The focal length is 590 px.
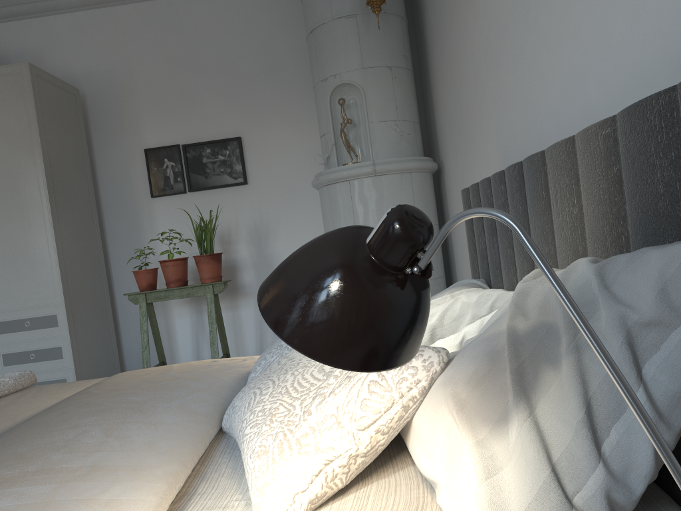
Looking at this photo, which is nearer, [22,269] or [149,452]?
[149,452]

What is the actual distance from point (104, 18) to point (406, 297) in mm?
4363

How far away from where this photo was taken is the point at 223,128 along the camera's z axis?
4.10 meters

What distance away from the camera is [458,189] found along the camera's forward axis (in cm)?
316

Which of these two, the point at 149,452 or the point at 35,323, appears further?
the point at 35,323

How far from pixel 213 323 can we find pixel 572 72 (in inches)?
106

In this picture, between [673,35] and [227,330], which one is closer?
[673,35]

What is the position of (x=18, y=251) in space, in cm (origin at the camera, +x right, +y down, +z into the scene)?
(-187, -8, 344)

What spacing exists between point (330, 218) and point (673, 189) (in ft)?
9.17

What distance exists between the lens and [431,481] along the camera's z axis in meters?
0.78

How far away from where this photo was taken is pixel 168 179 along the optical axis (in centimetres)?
412

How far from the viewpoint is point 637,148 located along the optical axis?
814mm

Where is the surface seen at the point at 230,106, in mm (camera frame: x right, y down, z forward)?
(-765, -1108, 4097)

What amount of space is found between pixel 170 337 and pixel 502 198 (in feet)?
10.3

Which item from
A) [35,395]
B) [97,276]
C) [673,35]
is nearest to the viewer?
[673,35]

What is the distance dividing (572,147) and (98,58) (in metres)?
3.91

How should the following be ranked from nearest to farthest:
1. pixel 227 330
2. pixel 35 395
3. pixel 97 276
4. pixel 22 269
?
pixel 35 395
pixel 22 269
pixel 97 276
pixel 227 330

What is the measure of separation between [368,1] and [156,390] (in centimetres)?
252

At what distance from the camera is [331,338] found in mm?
468

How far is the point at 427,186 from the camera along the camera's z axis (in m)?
3.45

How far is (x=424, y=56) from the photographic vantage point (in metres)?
3.74

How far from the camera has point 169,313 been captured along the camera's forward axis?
4174mm

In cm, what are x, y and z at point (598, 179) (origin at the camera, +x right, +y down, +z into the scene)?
(42, -14, 95)
